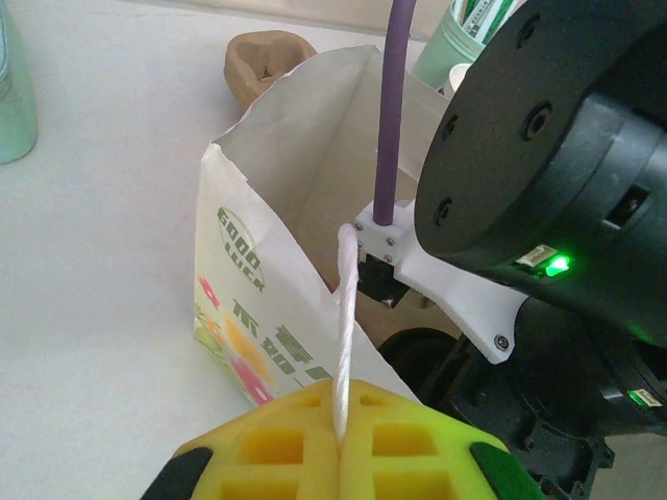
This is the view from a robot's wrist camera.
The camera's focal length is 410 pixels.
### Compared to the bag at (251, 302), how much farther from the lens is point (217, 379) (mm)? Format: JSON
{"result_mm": 173}

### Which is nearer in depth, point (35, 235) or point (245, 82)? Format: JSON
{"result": "point (35, 235)"}

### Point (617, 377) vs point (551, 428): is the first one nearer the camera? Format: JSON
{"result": true}

